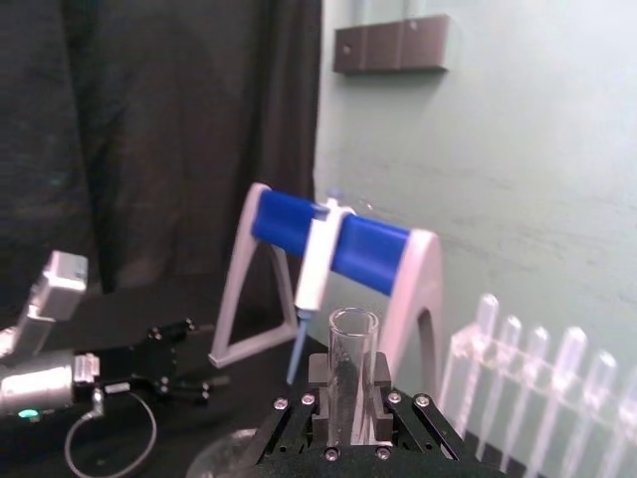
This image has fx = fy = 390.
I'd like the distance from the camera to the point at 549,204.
65.4 cm.
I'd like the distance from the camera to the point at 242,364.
61.0 cm.
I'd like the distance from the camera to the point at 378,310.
95.8 cm.
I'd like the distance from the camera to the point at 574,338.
29.7 cm.
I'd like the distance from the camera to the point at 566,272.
65.4 cm.
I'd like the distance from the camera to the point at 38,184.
65.4 cm.
